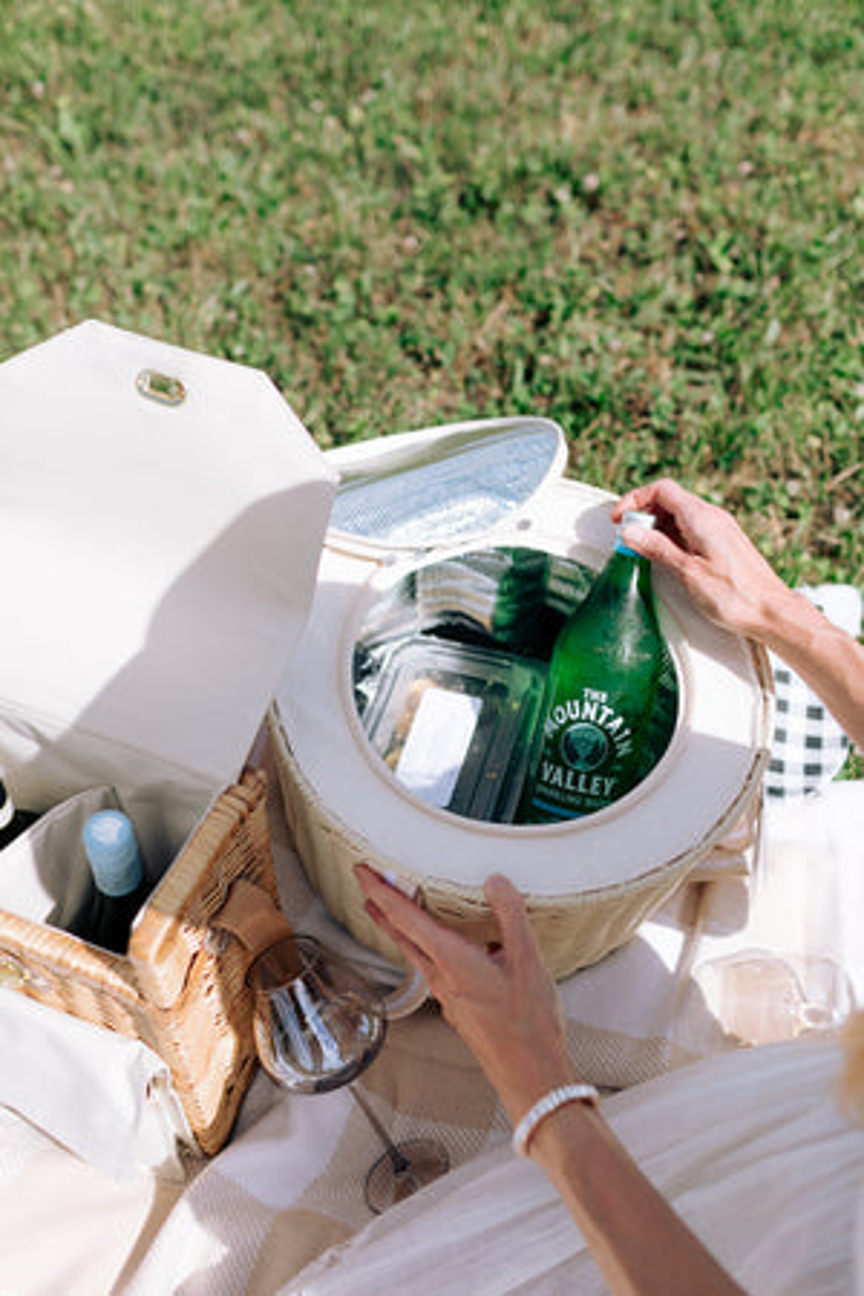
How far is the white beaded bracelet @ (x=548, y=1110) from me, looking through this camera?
35.0 inches

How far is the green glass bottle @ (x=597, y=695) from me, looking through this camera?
44.3 inches

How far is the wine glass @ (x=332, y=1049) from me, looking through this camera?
38.5 inches

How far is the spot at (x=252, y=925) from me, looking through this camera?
38.9 inches

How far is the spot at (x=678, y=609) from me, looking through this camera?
44.8 inches

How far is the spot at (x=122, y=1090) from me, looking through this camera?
39.6 inches

